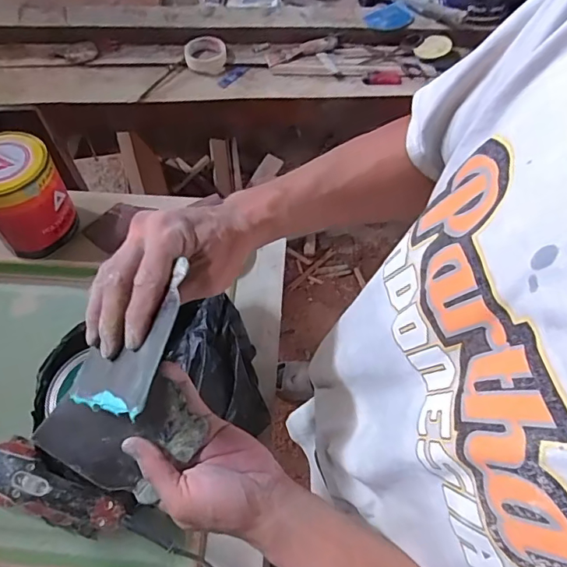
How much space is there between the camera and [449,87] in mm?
426

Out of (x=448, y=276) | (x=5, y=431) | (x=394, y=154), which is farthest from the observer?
(x=5, y=431)

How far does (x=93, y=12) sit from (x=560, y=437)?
1251 mm

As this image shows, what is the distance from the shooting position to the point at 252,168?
190.9cm

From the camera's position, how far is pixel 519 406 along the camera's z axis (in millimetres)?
234

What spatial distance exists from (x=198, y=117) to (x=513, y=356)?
0.99 m

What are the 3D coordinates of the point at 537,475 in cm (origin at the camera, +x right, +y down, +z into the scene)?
(11.4, 8.7, 21.9)

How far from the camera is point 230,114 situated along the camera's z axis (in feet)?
3.63

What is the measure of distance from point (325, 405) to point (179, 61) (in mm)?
902

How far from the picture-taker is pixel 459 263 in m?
0.29

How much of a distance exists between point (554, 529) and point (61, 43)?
4.164 feet

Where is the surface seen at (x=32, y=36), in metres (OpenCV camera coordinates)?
(-0.569, -0.554, 1.109)

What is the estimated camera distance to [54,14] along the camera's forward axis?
110.3cm

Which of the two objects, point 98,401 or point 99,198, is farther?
point 99,198

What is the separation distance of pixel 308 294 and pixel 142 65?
2.972ft

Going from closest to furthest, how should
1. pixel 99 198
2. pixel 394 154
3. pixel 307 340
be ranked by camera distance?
pixel 394 154, pixel 99 198, pixel 307 340

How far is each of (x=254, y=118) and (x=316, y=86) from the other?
0.15 m

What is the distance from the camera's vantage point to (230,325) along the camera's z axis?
2.261 feet

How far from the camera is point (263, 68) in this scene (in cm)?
111.2

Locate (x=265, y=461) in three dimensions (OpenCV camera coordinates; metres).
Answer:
(-0.016, 0.152, 0.402)

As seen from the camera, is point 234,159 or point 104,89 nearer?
point 104,89

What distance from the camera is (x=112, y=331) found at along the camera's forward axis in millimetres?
359

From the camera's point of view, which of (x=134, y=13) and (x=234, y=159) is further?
(x=234, y=159)
